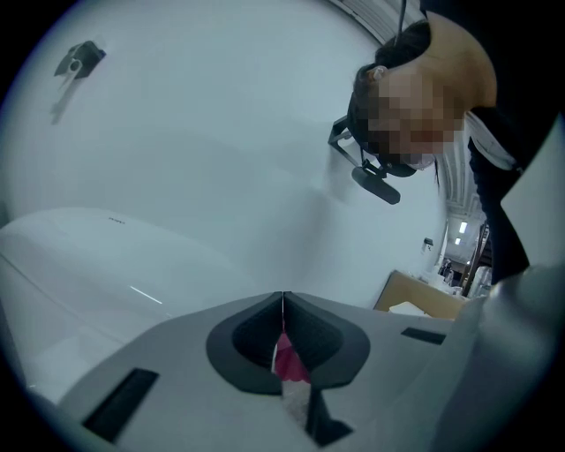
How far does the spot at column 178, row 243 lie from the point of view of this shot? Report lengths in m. 0.292 meters.
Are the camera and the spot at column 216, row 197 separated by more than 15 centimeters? Yes.
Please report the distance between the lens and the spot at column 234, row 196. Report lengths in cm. 32.5 centimeters.
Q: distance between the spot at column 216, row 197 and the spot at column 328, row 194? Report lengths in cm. 34.6 centimeters.
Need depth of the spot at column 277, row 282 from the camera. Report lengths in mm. 415 millimeters.
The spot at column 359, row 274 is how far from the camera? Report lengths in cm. 58.9 centimeters.
